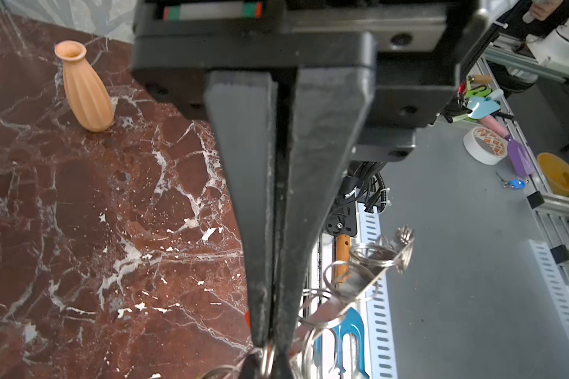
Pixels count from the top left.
Relative to the vase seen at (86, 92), the tape roll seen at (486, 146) in camera depth is farther.
For the tape roll to get to the vase, it must be dragged across the image to the left.
